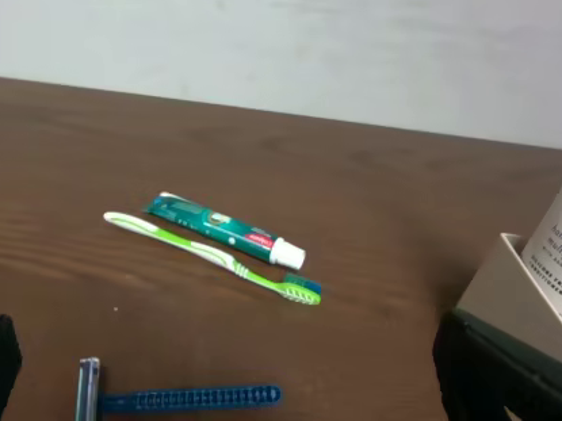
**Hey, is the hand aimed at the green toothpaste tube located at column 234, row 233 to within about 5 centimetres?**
No

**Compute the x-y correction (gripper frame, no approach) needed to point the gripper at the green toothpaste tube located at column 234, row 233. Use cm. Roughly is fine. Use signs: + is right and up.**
[2, -12]

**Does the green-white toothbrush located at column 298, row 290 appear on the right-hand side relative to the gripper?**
Yes

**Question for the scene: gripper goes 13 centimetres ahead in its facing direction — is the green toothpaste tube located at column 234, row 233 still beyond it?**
Yes

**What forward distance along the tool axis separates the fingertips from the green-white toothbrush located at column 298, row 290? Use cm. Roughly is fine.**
18

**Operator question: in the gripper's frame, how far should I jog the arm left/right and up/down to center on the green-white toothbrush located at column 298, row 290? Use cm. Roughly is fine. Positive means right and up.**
[6, -14]

